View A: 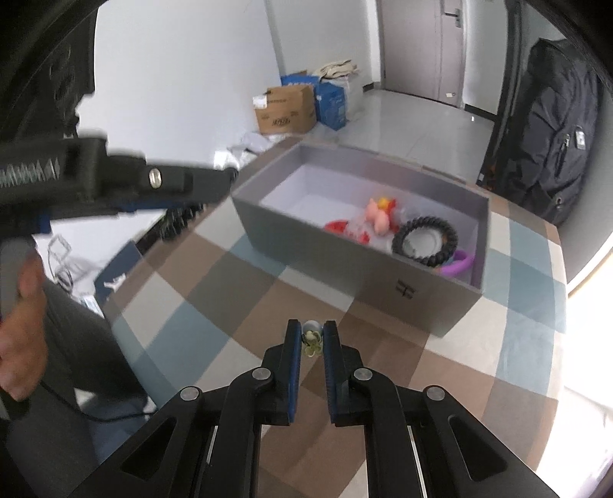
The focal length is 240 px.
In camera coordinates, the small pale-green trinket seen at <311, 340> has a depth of 115 millimetres.
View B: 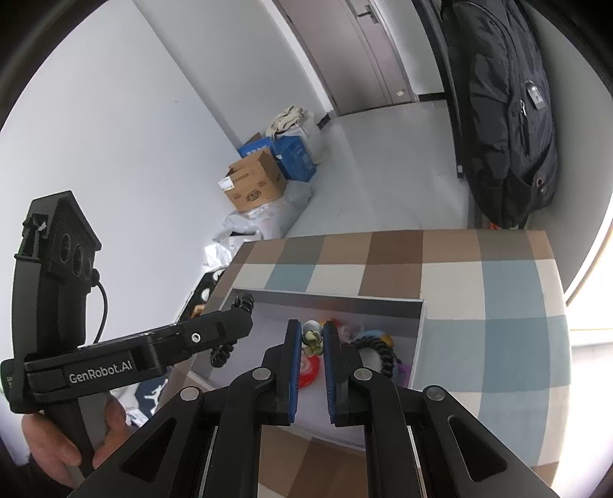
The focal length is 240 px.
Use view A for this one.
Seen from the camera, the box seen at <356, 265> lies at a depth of 141 millimetres.
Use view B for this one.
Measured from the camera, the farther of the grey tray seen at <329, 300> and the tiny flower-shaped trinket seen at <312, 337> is the grey tray.
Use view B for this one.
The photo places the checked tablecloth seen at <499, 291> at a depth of 164 millimetres.
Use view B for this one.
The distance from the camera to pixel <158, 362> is 76 millimetres.
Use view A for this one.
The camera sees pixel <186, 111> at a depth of 737 millimetres.
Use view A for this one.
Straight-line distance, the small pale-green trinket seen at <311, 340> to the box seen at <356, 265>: 54 millimetres.
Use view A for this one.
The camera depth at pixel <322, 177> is 229 millimetres.
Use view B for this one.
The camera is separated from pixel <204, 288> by 1028 millimetres.
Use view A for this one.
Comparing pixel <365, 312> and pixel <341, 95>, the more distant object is pixel <341, 95>.
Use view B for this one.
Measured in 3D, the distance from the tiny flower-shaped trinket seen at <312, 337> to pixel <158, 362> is 77 millimetres.
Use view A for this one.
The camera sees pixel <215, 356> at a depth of 158 millimetres.
